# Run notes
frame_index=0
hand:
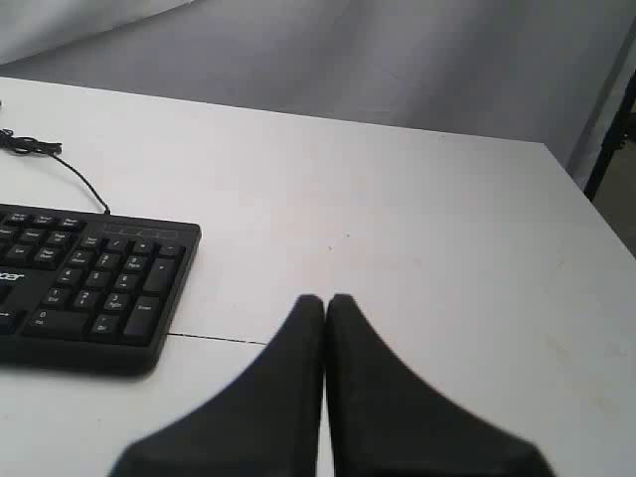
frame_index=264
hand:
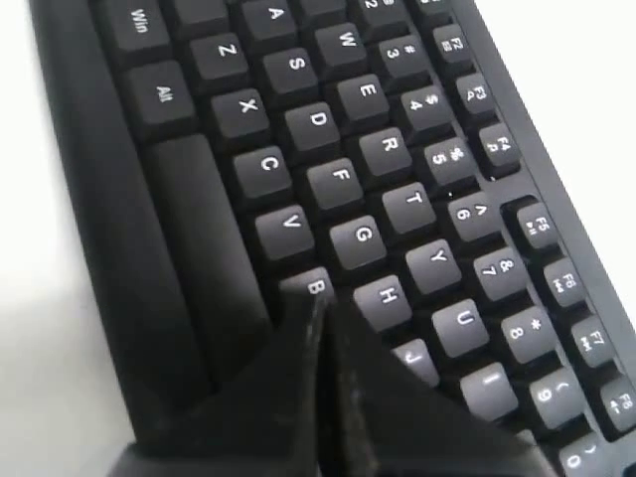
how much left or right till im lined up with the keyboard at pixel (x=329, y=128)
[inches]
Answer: right: 0.1 in
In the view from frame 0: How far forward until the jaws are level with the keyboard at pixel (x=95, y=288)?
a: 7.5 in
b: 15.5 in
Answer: a
